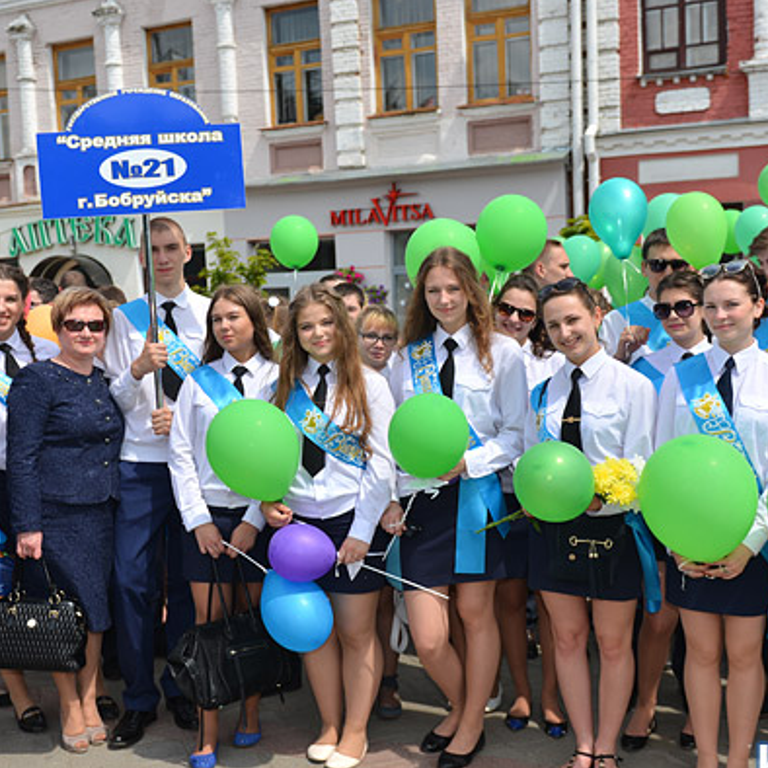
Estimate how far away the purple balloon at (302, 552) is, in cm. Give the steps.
Endpoints: (267, 551), (336, 551)
Actual size: about 24.8 cm
Apparent size = 336 - 267 = 69 px
Focal length: about 970 px
Distance = focal length * actual size / apparent size = 970 * 24.8 / 69 = 348.6 cm
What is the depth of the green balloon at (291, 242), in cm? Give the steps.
Endpoints: (294, 215), (294, 270)
Actual size: about 32.8 cm
Apparent size = 270 - 215 = 55 px
Distance = focal length * actual size / apparent size = 970 * 32.8 / 55 = 578.5 cm
